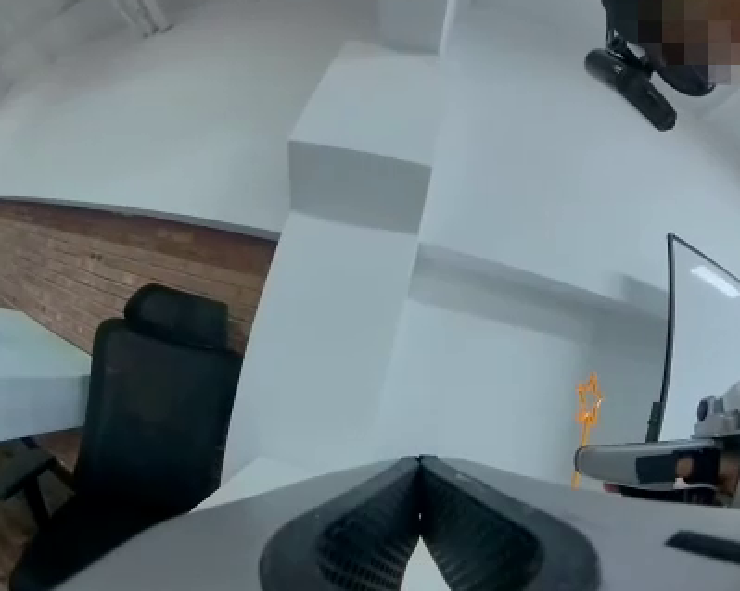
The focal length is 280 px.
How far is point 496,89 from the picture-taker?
96.8 cm

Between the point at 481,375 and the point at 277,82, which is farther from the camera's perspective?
the point at 277,82

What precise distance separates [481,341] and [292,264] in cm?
66.6

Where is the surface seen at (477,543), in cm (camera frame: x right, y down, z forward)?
(2.9, 7.1, 5.8)

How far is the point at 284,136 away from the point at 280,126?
5.8 cm

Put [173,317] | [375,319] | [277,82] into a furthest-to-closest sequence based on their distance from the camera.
[277,82]
[173,317]
[375,319]

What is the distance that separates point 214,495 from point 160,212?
1033 millimetres

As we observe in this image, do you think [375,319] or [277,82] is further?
[277,82]

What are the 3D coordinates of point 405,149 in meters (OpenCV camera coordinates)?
(0.085, -0.392, 0.706)

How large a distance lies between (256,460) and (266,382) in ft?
0.702

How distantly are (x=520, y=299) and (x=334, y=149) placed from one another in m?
0.783

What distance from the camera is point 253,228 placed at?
3.117 ft

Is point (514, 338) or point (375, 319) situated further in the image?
point (514, 338)

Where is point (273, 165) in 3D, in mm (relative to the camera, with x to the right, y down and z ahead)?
(-356, -473, 982)

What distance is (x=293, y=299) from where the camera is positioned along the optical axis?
31.58 inches

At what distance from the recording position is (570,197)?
0.845m

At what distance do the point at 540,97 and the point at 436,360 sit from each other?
3.982ft

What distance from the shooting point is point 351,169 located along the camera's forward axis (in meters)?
0.747

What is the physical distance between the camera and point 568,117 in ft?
3.069

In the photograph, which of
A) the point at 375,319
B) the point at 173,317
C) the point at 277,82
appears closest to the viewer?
the point at 375,319

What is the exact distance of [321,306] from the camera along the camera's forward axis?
31.10 inches

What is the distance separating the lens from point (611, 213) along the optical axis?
0.822 meters

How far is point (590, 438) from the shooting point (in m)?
0.783
